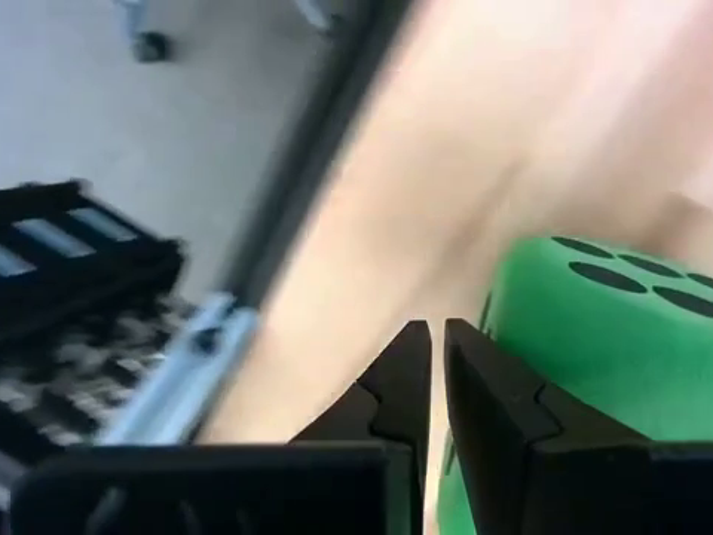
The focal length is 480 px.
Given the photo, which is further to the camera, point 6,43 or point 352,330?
point 6,43

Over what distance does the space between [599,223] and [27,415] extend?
246 mm

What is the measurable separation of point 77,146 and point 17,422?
1015 mm

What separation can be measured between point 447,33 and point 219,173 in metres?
0.91

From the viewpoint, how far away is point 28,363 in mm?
251

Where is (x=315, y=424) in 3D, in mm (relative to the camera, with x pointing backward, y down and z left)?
(-63, 20, 5)

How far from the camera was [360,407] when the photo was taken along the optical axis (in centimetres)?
6.7

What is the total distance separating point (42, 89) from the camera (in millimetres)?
1057

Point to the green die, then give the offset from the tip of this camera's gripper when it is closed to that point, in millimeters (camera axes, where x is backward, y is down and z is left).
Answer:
(654, 370), offset (33, -1, -28)

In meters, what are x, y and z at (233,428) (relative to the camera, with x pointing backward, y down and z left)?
(-0.200, 0.065, 0.049)

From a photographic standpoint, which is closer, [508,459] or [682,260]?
[508,459]

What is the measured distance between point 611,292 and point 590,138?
0.234ft

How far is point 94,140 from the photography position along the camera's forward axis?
1.06 metres

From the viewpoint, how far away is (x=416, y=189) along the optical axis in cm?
15.5

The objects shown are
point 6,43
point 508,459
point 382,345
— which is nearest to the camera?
point 508,459

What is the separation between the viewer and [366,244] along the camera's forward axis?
0.17 metres

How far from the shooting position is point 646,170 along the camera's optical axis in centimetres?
13.6

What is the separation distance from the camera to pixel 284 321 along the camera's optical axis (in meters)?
0.18
